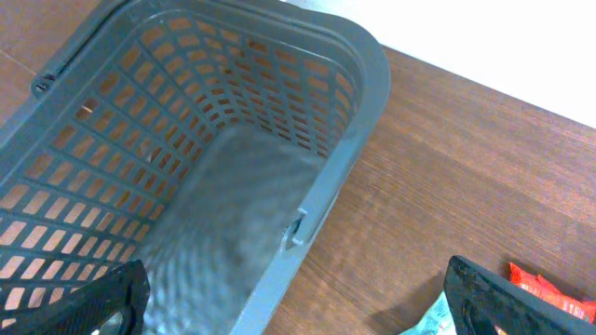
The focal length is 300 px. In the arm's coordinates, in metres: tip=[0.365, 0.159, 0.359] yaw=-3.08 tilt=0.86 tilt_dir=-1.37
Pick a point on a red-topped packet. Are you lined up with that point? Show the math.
Red-topped packet: pixel (533, 283)
Spot straight below the gripper: (340, 290)
Error right in the image ≈ 0.251 m
Error up in the image ≈ 0.009 m
Image right, in the arm's axes = (cos(yaw), sin(yaw)) = (cos(-3.08), sin(-3.08)) = (-0.998, -0.062)
Image up, in the arm's axes = (-sin(yaw), cos(yaw)) = (0.062, -0.998)
Move = error right × image right + error up × image up = 0.251 × (-0.998, -0.062) + 0.009 × (0.062, -0.998) = (-0.250, -0.025) m
Target = tip + move = (0.365, 0.159) + (-0.250, -0.025) = (0.115, 0.134) m
Length of the move = √((-0.250)² + (-0.025)²) = 0.251 m
Lined up (within 0.02 m)? 0.251 ≥ 0.02, so no
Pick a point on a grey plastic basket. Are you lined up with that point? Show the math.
Grey plastic basket: pixel (184, 135)
Spot straight below the gripper: (340, 290)
Error right in the image ≈ -0.226 m
Error up in the image ≈ 0.221 m
Image right, in the arm's axes = (cos(yaw), sin(yaw)) = (cos(-3.08), sin(-3.08)) = (-0.998, -0.062)
Image up, in the arm's axes = (-sin(yaw), cos(yaw)) = (0.062, -0.998)
Move = error right × image right + error up × image up = -0.226 × (-0.998, -0.062) + 0.221 × (0.062, -0.998) = (0.239, -0.207) m
Target = tip + move = (0.365, 0.159) + (0.239, -0.207) = (0.604, -0.048) m
Length of the move = √(0.239² + (-0.207)²) = 0.316 m
Lined up (within 0.02 m)? 0.316 ≥ 0.02, so no
